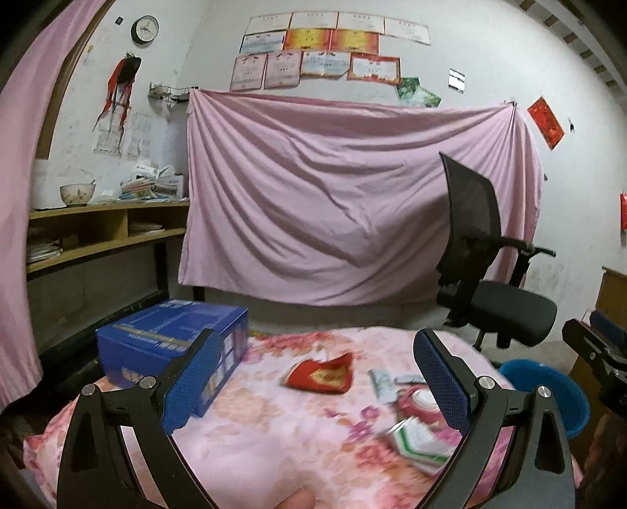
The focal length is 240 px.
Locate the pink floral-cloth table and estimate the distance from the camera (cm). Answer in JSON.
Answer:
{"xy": [250, 426], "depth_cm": 19.8}

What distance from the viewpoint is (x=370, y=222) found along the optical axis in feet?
3.514

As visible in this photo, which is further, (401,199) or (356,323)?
(356,323)

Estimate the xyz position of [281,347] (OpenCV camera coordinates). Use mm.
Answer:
(-55, 140, 387)

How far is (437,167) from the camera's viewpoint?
1009 mm

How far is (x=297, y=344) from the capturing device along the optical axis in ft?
1.281

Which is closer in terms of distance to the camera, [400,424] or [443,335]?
[400,424]

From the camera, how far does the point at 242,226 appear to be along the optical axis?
110.0 centimetres

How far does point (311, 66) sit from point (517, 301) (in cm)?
144.8

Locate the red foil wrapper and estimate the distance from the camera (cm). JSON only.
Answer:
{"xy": [319, 376], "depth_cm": 27.5}

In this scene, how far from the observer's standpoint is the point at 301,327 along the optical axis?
1288 millimetres

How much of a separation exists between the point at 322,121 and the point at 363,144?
22.4 centimetres

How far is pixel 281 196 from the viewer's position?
1.078m

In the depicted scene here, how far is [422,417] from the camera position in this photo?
0.206 meters

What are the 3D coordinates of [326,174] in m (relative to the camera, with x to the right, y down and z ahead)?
(0.054, -0.416, 1.057)

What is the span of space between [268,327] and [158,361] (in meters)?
1.163

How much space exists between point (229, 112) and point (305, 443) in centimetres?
133.7

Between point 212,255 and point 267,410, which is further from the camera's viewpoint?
point 212,255

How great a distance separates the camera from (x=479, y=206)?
831mm
